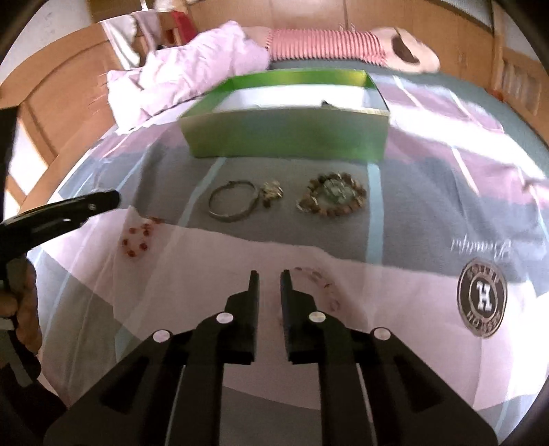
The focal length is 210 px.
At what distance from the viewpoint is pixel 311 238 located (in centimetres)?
18.9

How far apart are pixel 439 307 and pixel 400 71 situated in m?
0.879

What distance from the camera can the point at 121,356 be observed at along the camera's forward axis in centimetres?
13.5

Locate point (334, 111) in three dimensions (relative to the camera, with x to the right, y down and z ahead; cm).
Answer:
(6.6, -11.8, 19.3)

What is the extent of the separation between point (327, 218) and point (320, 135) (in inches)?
3.92

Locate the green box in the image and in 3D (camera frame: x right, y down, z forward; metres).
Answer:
(285,144), at (0.017, -0.097, 0.248)

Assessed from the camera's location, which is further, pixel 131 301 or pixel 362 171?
pixel 362 171

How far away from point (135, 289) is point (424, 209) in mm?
319

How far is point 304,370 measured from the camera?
0.123m

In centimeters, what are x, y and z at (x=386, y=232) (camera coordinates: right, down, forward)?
(10.8, 0.9, 17.9)

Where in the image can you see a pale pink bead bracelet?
(319, 280)

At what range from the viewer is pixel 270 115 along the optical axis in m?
0.217

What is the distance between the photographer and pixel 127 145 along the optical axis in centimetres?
41.4

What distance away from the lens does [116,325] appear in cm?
15.6

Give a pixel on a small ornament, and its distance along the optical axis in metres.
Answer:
(271,192), 0.220 metres

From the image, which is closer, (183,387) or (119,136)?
(183,387)

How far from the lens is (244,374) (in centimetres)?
12.5

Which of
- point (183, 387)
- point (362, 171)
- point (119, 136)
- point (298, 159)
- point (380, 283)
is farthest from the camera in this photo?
point (119, 136)

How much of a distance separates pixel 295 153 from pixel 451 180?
20.1cm

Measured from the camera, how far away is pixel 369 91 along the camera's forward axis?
0.277 metres

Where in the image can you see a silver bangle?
(230, 217)
